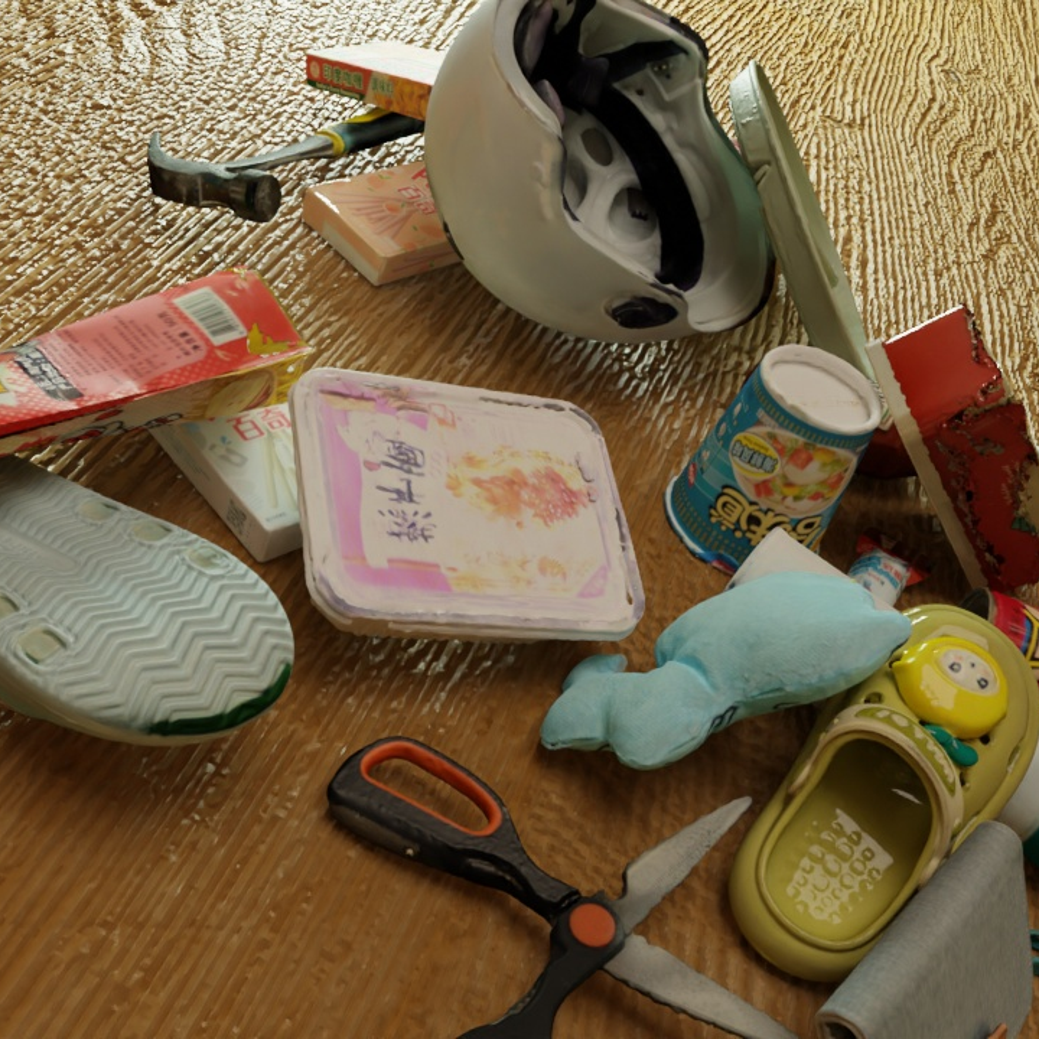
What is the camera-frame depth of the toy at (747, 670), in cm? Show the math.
Opposite edges: (541, 743), (876, 602)
Physical size across the view ≈ 16.8 cm
Apparent size = √((876 - 541)² + (743 - 602)²) = 363 px
Focal length ≈ 1320 px
Depth = focal length · physical size / apparent size = 1320 · 16.8 / 363 = 61.1 cm
